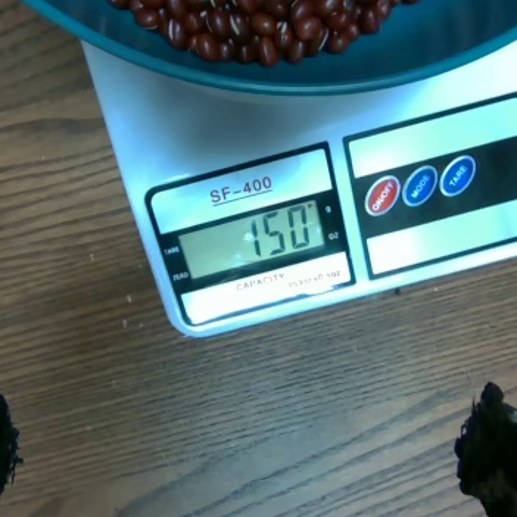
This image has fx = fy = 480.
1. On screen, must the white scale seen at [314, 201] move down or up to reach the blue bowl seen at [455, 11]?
up
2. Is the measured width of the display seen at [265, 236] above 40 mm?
no
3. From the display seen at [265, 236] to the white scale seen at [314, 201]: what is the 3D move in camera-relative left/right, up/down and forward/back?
right: 18 mm, up: 13 mm and back: 3 mm
